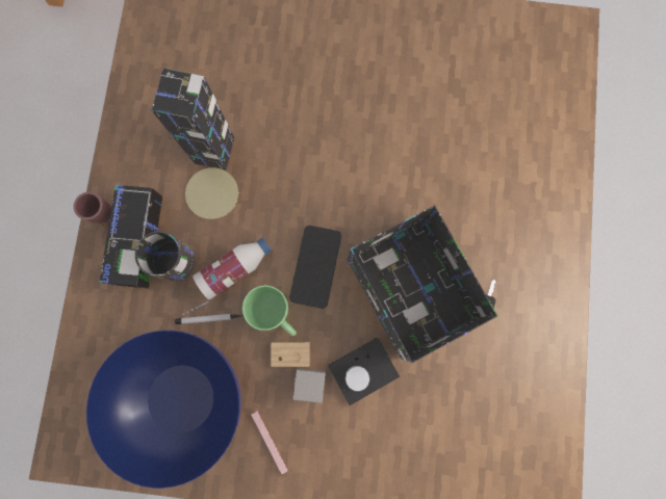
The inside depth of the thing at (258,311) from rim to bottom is 6.1 cm.
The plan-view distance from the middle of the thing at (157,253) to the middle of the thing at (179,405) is 24.2 cm.
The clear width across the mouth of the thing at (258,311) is 7.1 cm.
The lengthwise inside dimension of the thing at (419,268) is 19.6 cm.
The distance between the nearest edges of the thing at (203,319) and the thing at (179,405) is 4.1 cm.
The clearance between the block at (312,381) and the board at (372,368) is 0.8 cm.
